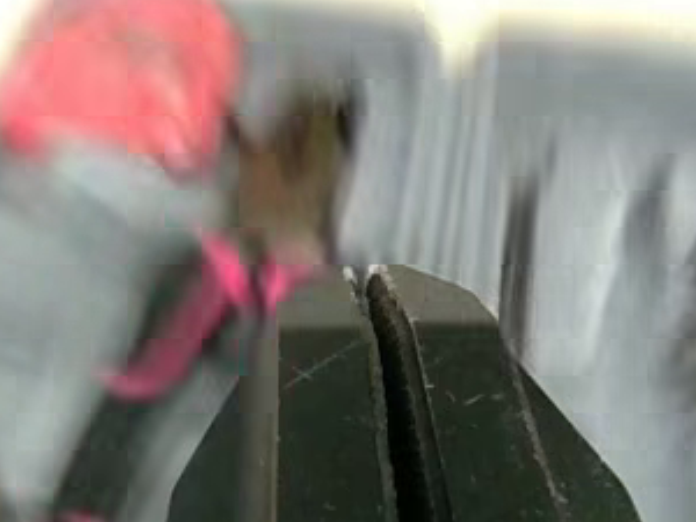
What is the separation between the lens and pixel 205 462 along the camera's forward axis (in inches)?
2.76

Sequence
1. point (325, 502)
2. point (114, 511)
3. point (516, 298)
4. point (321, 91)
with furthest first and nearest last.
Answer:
point (321, 91) > point (516, 298) > point (114, 511) > point (325, 502)

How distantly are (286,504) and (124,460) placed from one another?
13.7 centimetres

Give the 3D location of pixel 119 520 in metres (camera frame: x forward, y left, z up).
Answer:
(0.183, 0.046, -0.052)

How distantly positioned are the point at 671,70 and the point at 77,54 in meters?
0.161

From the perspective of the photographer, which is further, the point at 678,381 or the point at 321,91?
the point at 321,91

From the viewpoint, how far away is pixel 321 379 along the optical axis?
2.77 inches

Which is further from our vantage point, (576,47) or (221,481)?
(576,47)

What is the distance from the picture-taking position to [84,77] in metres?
0.235

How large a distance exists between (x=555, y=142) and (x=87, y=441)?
13.6 cm

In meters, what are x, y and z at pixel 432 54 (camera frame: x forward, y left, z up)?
(0.249, -0.023, 0.056)

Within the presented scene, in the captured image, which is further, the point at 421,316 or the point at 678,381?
the point at 678,381

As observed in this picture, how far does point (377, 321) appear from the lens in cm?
8.2

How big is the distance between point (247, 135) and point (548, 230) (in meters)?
0.079

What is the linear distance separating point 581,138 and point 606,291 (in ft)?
0.148

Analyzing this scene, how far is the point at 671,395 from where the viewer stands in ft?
0.668

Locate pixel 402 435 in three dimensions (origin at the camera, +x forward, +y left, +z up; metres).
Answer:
(0.069, -0.004, -0.013)

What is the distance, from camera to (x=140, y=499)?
0.186 metres

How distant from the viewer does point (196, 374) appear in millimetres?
200

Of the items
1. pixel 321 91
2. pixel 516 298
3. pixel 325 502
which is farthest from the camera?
pixel 321 91

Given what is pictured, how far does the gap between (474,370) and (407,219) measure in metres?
0.150

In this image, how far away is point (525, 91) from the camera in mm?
246

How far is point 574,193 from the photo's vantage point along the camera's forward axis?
229 millimetres
